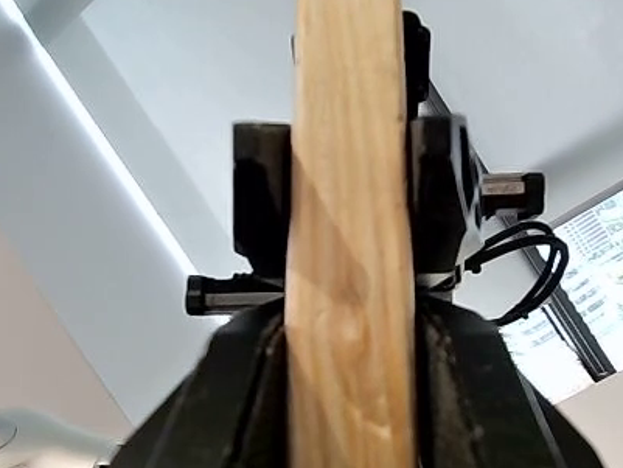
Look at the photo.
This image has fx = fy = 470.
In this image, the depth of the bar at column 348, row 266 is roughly eight centimetres.
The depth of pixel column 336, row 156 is nine centimetres.
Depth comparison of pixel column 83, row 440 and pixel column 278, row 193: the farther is pixel column 83, row 440.
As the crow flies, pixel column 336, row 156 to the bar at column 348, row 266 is two centimetres.
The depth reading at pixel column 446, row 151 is eight centimetres.
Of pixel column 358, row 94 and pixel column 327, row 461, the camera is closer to pixel column 327, row 461.
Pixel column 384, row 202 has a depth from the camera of eight centimetres.
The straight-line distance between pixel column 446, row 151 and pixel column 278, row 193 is three centimetres.
